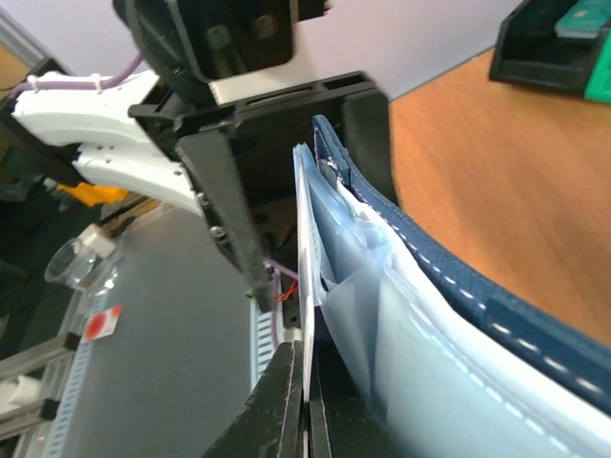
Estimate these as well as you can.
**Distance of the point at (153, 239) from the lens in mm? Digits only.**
748

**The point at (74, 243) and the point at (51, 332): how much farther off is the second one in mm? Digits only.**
1718

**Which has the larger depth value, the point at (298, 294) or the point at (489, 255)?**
point at (298, 294)

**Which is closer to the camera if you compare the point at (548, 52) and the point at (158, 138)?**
point at (158, 138)

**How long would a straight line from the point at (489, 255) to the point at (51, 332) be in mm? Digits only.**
2843

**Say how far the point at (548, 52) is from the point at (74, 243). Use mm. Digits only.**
842

